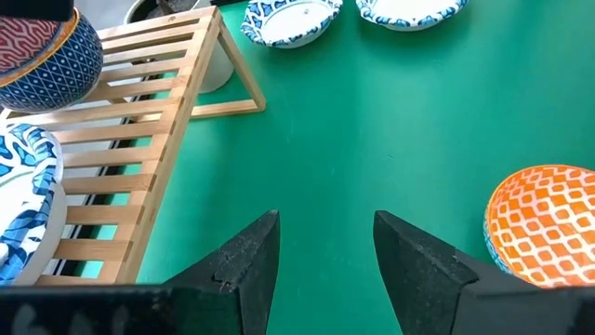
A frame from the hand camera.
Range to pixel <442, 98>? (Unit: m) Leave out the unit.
0.396
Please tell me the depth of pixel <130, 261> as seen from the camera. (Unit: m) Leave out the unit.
0.209
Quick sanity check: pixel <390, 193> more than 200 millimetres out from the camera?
Yes
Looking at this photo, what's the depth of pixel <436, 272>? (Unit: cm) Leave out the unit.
6.6
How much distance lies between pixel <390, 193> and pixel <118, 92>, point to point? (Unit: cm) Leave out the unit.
31.1
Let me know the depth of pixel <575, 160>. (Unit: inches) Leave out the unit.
12.4
